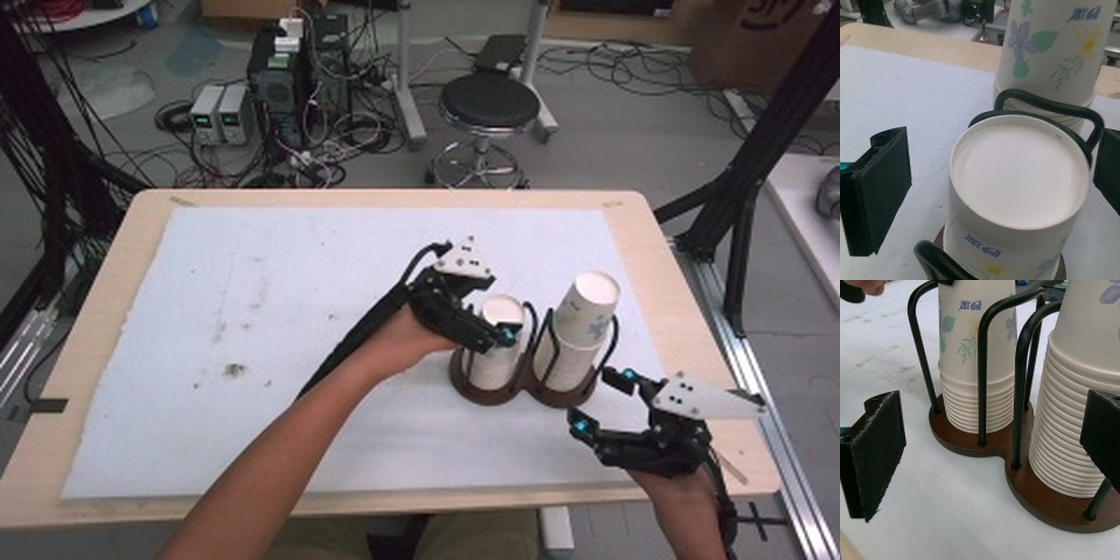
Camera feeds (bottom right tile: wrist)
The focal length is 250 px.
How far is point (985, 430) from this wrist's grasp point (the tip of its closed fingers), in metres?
0.105

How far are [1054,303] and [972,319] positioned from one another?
5.4cm

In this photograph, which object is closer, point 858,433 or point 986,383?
point 858,433

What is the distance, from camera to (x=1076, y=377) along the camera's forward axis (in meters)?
0.135

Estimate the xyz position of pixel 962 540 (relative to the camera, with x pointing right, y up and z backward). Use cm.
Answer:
(-1.3, -8.5, -17.7)

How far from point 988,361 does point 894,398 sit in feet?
0.347

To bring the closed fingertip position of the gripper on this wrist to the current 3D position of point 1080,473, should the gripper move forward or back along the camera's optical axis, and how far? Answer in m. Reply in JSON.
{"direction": "forward", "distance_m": 0.057}

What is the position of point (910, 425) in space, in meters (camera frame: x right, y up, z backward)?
(-0.073, -0.006, -0.265)

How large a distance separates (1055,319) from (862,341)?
13.23 inches

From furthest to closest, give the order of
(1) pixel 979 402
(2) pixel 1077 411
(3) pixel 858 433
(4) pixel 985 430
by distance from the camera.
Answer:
(4) pixel 985 430, (1) pixel 979 402, (2) pixel 1077 411, (3) pixel 858 433

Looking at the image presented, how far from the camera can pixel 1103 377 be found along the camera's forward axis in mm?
126

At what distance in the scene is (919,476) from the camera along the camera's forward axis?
0.714 feet

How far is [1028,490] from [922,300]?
1.692ft

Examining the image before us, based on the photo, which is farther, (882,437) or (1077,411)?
(1077,411)

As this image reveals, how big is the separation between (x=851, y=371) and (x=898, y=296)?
1.074 ft

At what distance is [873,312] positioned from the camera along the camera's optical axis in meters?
0.520

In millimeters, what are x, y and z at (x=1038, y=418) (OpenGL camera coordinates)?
(41, 1, -179)

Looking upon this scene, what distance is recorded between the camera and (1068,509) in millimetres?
180

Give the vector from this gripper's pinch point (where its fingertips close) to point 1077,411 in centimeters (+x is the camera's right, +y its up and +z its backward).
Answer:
(5.0, 1.1, -3.2)

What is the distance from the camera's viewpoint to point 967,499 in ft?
0.657

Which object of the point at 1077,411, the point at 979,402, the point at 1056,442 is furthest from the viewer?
the point at 979,402

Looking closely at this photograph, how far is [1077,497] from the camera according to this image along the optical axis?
7.33 inches

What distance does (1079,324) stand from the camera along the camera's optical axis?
121 mm

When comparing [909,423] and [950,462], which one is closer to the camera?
[950,462]

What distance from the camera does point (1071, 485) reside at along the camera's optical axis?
0.591ft

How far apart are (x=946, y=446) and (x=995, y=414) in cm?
5.4

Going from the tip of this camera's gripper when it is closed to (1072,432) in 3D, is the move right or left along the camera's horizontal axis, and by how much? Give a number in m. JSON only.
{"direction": "right", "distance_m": 0.050}
